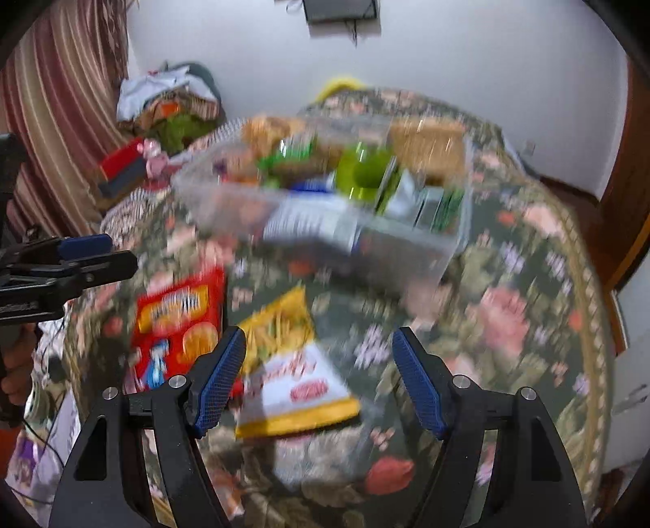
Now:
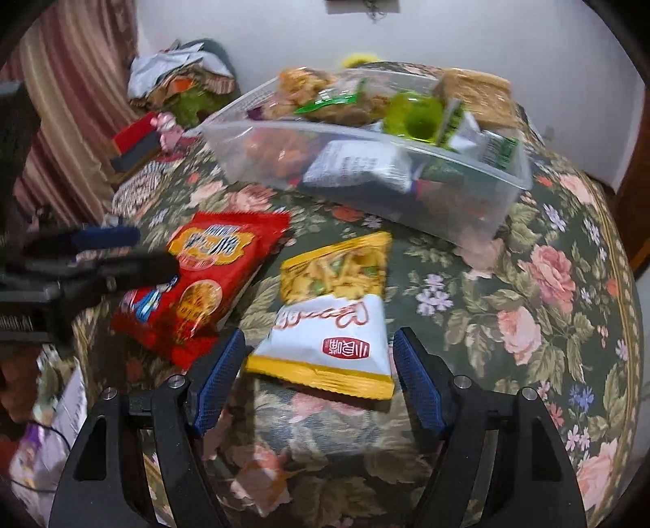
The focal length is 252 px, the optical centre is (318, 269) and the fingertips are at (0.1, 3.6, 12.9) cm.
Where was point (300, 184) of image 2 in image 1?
[260, 240]
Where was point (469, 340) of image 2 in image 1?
[400, 390]
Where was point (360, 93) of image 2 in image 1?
[314, 148]
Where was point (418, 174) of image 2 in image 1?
[358, 238]
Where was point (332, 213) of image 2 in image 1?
[288, 267]
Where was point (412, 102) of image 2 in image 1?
[362, 156]
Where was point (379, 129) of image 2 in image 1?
[331, 184]
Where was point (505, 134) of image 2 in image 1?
[452, 185]
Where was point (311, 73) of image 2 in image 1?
[273, 123]
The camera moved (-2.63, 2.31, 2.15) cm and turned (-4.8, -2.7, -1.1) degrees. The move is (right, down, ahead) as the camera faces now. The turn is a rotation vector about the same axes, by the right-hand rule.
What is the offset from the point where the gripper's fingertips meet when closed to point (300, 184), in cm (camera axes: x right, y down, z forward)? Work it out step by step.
Same point in image 1: (260, 240)
Lens distortion: too large to triangulate
Depth ≈ 20.1 cm
Right of the camera ≈ -1.5 cm
Down from the camera ≈ -7.1 cm
From the fingertips = (right, down, depth) - fingertips = (-1.5, -7.1, 20.1) - (0.1, 3.6, 12.9) = (-1.6, -10.7, 7.2) cm
Between the fingers? no
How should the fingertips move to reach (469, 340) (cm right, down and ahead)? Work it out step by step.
Same point in image 1: (400, 390)
Lens distortion: too large to triangulate
Depth ≈ 11.5 cm
Right of the camera ≈ 8.2 cm
Down from the camera ≈ 3.8 cm
From the fingertips = (right, down, depth) - fingertips = (8.2, 3.8, 11.5) - (0.1, 3.6, 12.9) = (8.1, 0.2, -1.4) cm
Between the fingers? no
